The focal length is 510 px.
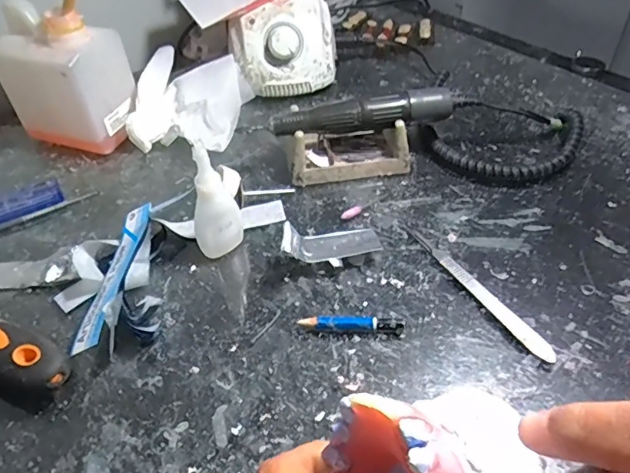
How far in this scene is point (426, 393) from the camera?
28.4cm

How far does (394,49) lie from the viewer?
58.3 cm

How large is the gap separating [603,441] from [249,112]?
439 millimetres

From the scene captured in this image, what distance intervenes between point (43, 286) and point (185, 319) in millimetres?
108

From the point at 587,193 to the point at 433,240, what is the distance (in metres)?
0.133

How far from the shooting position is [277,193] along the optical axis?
1.346ft

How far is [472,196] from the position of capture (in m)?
0.400

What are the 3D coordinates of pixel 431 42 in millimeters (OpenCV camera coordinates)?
(135, -225, 592)

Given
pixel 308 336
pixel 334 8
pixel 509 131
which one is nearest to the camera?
pixel 308 336

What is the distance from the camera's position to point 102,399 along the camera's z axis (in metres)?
0.290

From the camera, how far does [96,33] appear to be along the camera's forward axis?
1.373 feet

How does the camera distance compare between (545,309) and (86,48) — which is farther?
(86,48)

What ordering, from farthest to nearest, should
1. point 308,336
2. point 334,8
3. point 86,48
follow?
point 334,8, point 86,48, point 308,336

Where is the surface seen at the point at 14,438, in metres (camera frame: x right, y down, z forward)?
(-0.162, 0.109, 0.275)

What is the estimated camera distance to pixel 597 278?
0.335 meters

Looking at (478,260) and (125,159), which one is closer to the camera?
(478,260)

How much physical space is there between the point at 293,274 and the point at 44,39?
28.2 centimetres

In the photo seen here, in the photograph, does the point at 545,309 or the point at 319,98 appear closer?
the point at 545,309

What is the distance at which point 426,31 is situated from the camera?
1.969 ft

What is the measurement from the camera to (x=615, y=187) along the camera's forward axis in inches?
15.60

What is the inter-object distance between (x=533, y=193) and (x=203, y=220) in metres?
0.254

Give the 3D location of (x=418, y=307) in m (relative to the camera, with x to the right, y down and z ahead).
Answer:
(0.066, 0.045, 0.325)

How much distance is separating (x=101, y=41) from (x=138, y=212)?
0.162 meters
